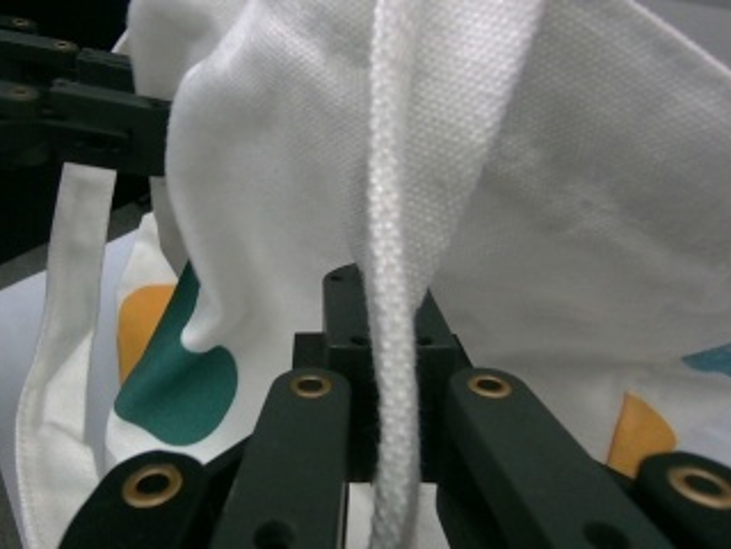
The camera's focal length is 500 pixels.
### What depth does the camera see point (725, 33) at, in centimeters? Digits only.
118.5

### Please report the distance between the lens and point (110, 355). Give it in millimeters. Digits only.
302

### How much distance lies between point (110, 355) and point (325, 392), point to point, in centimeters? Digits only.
28.2

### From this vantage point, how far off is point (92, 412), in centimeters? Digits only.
27.4

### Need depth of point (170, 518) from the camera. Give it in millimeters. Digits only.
48

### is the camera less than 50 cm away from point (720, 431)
yes

